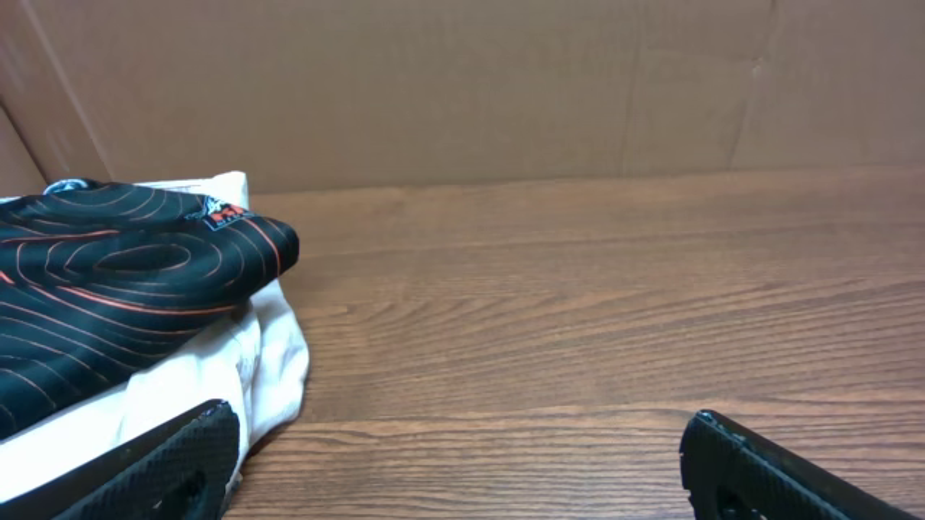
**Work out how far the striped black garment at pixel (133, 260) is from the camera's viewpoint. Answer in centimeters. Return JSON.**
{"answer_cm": 26.2}

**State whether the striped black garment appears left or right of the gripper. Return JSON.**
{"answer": "left"}

